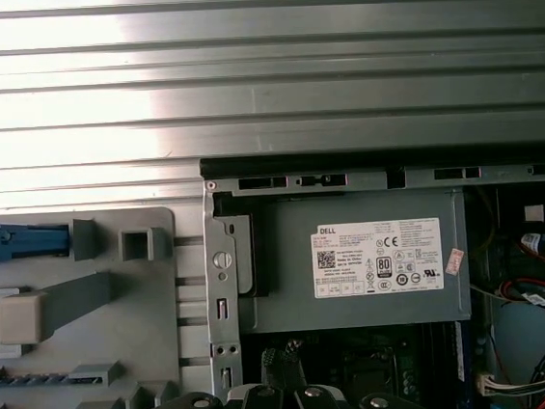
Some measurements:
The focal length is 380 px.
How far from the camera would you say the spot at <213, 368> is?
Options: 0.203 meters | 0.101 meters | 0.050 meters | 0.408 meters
0.203 meters
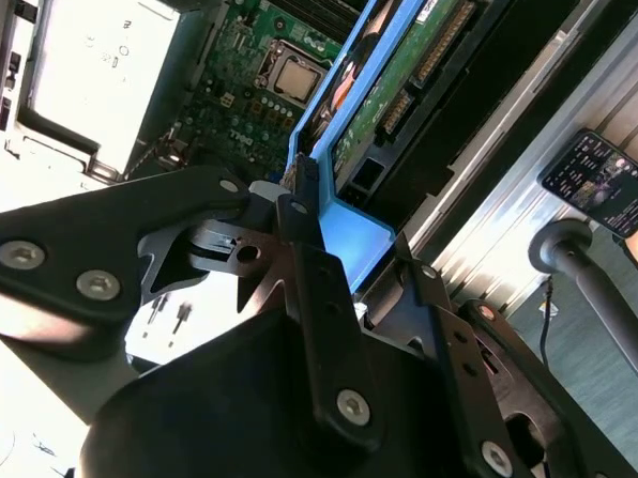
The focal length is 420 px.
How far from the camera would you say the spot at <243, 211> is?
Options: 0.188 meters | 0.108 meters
0.108 meters
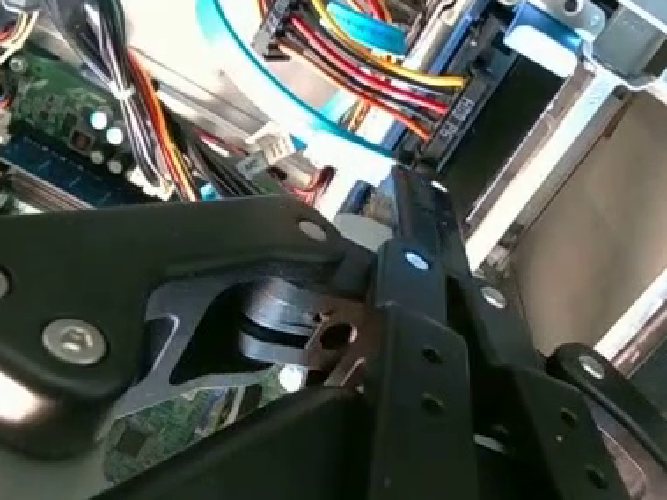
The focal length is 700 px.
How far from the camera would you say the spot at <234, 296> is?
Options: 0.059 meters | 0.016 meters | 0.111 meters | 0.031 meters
0.111 meters
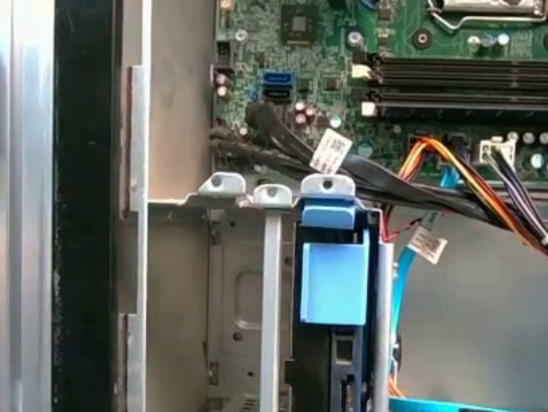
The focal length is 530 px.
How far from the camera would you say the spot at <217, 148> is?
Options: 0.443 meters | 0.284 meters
0.284 meters
